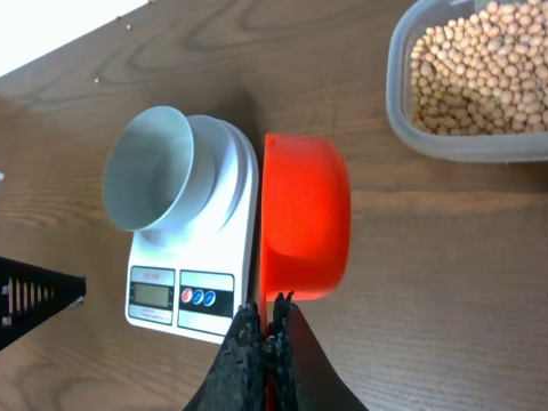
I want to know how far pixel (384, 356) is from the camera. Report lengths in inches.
It's 10.7 in away.

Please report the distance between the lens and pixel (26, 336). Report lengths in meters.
It's about 0.505 m away.

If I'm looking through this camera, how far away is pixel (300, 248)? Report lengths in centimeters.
Looks like 9.4 cm.

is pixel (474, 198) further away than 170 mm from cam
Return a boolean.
true

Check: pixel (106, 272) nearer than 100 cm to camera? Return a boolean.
true

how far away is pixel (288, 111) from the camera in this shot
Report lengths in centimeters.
Looks like 37.3 cm.

